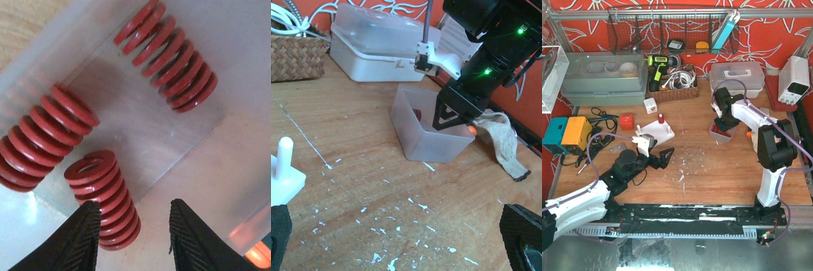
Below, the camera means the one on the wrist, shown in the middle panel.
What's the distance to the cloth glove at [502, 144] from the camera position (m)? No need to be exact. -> The cloth glove at [502, 144] sits about 0.47 metres away.
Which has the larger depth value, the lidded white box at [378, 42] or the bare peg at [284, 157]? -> That's the lidded white box.
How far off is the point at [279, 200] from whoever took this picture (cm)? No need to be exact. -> Depth: 22 centimetres.
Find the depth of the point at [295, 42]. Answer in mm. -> The depth is 361 millimetres.
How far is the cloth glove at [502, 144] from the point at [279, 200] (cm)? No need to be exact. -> Just about 42 centimetres.
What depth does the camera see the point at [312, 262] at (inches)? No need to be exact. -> Estimated at 8 inches.
